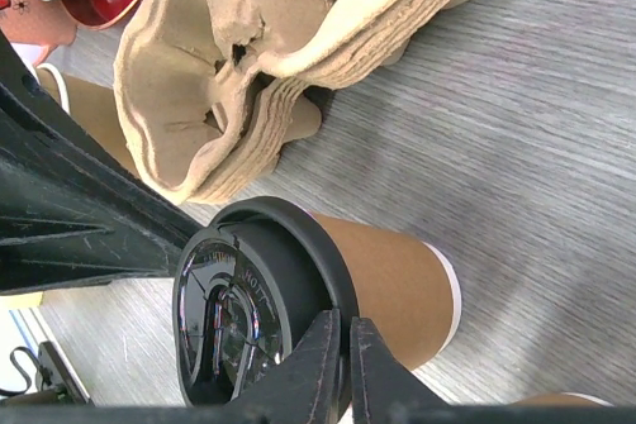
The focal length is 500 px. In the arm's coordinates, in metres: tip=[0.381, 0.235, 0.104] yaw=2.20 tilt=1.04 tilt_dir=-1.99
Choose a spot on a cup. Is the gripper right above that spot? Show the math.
Cup: pixel (271, 263)
Where the gripper would land: (484, 306)
Offset right in the picture ≈ -0.017 m
Offset up in the picture ≈ 0.019 m
Picture right, in the arm's axes = (cos(yaw), sin(yaw)) = (cos(2.20), sin(2.20)) = (-0.589, 0.808)
Picture up, in the arm's axes = (-sin(yaw), cos(yaw)) = (-0.808, -0.589)
Move = offset right * picture right + offset up * picture up = -0.017 * (-0.589, 0.808) + 0.019 * (-0.808, -0.589) = (-0.005, -0.025) m
Goal = tip + move = (0.381, 0.235) + (-0.005, -0.025) = (0.376, 0.210) m
Distance to move = sqrt((-0.005)^2 + (-0.025)^2) = 0.025 m
Lined up (within 0.02 m)? 0.025 >= 0.02, so no
